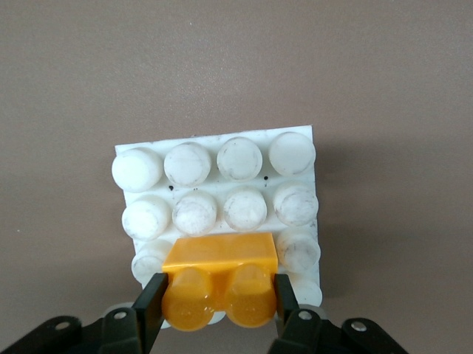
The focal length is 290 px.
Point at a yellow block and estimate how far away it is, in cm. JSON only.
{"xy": [220, 272], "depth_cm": 15.1}
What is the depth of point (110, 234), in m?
0.205
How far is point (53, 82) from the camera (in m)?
0.183
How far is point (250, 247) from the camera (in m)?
0.167
